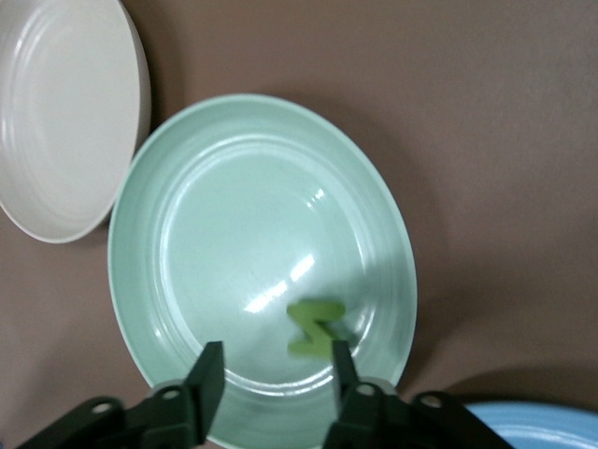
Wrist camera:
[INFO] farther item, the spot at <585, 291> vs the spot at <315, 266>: spot at <315, 266>
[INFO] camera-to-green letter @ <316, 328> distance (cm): 19.5
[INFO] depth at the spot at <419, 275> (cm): 18.3
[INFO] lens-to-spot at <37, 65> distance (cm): 29.3
